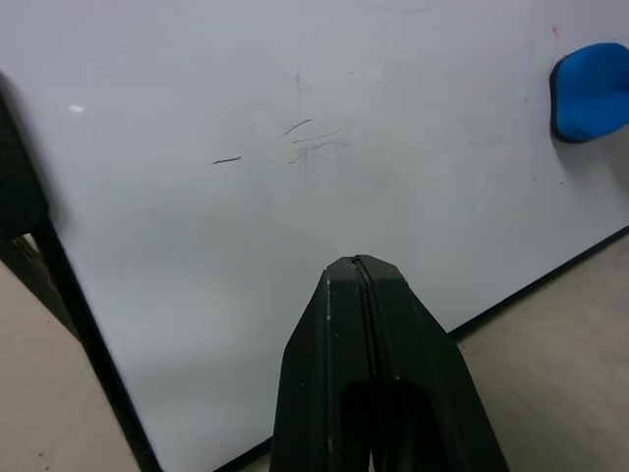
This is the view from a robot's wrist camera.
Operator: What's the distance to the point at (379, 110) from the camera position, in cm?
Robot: approx. 12.8 cm
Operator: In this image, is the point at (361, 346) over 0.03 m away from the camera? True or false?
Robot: true
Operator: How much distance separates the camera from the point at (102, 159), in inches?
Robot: approx. 3.8 in
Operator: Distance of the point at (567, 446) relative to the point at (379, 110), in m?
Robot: approx. 0.128 m
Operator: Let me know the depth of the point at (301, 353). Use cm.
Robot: approx. 6.8 cm
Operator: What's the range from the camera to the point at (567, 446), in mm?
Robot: approx. 127 mm
